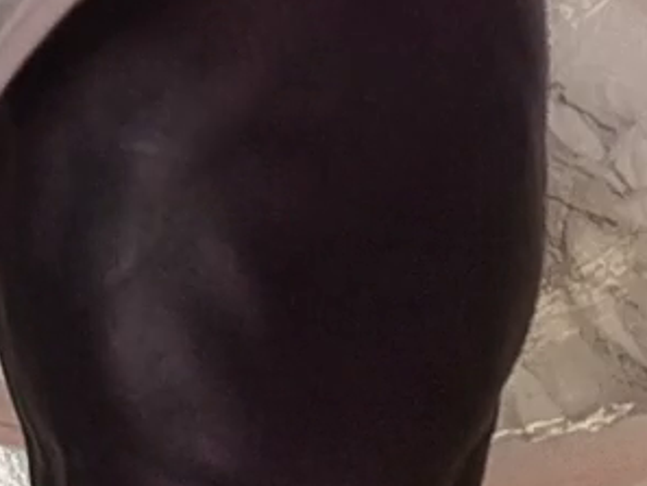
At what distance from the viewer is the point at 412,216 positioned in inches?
2.48

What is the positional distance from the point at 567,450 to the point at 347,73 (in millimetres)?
128

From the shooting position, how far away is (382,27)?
0.06 meters

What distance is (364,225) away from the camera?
61 millimetres

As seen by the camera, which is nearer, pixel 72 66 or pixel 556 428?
pixel 72 66

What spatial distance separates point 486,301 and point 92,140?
0.121ft

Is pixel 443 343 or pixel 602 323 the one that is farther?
pixel 602 323

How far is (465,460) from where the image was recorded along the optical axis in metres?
0.07

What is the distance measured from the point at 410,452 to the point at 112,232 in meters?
0.03

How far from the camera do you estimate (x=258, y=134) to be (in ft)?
0.20

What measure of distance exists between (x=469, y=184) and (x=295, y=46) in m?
0.02

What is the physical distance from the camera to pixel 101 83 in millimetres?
59

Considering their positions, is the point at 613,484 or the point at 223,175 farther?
the point at 613,484

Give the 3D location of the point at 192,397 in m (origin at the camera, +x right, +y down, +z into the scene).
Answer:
(-0.010, 0.012, 0.058)

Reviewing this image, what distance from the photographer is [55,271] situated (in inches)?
2.33

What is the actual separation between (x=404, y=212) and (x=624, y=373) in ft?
0.41

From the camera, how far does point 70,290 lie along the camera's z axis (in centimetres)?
5.9

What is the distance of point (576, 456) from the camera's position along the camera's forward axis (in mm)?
160

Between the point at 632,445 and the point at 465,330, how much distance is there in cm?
11.8

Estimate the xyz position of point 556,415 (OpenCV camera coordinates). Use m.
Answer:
(0.053, 0.039, 0.163)

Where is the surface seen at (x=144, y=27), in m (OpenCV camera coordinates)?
(-0.015, -0.018, 0.060)
